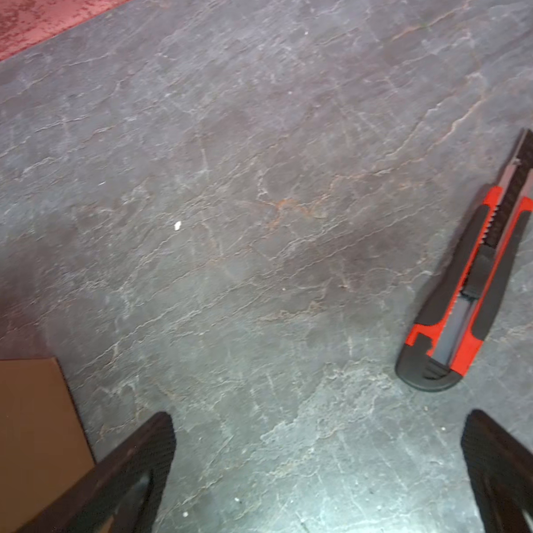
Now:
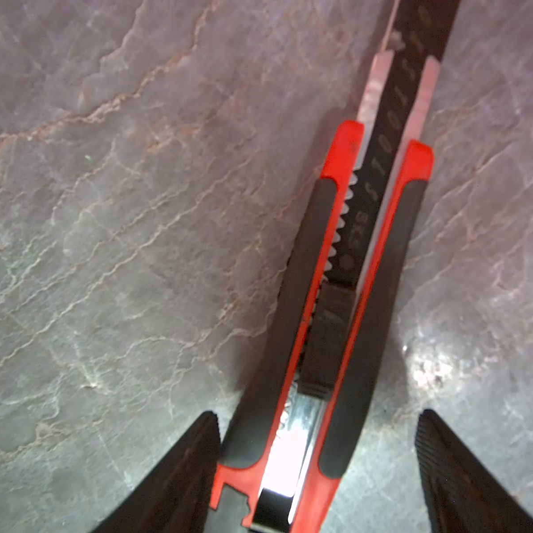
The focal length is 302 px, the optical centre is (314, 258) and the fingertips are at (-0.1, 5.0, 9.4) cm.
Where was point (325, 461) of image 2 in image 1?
[476, 328]
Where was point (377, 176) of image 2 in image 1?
[506, 209]
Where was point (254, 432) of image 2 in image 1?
[437, 308]
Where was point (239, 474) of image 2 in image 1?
[428, 327]
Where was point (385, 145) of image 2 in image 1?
[511, 198]
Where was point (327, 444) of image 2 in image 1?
[477, 322]
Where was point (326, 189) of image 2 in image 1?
[485, 208]
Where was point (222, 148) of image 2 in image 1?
[432, 192]
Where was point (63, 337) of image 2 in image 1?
[337, 260]
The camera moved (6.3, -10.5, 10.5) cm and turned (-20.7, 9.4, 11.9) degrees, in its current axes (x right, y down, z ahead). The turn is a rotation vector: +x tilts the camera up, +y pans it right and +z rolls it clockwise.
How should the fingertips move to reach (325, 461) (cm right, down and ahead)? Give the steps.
Same point in image 1: (476, 328)
Lens distortion: small
Corrected for the turn = (476, 328) rotated by (20.7, -9.4, -11.9) degrees = (416, 189)
Shift in y = 189 - 461 = -272 px
Pixels from centre = 189 - 258 = -69 px
Depth = (focal length * move down - pixels from centre * move ahead) / shift = (302 * (-10.5) - (-69) * 10.5) / (-272) = (-3171 - (-724.5)) / (-272) = -2446.5 / (-272) = 9.0 cm
Right of the camera ~ 0.3 cm
Down from the camera ~ 5.7 cm
Offset = (right, down, depth) - fingertips = (0.3, 5.7, 9.0) - (-0.1, 5.0, 9.4) = (0.4, 0.7, -0.4) cm
Between the fingers? yes
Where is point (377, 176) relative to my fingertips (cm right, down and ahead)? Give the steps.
Same point in image 1: (506, 209)
Lens distortion: small
Corrected for the turn = (506, 209) rotated by (20.7, -9.4, -11.9) degrees = (439, 57)
Shift in y = 57 - 176 = -119 px
Pixels from centre = 57 - 258 = -201 px
Depth = (focal length * move down - pixels from centre * move ahead) / shift = (302 * (-10.5) - (-201) * 10.5) / (-119) = (-3171 - (-2110.5)) / (-119) = -1060.5 / (-119) = 8.9 cm
Right of the camera = (x - centre x) * depth / focal length = (377 - 314) * 8.9 / 302 = 1.9 cm
Down from the camera = (y - centre y) * depth / focal length = (176 - 258) * 8.9 / 302 = -2.4 cm
Offset = (right, down, depth) - fingertips = (1.9, -2.4, 8.9) - (-0.1, 5.0, 9.4) = (2.0, -7.4, -0.5) cm
Between the fingers? no
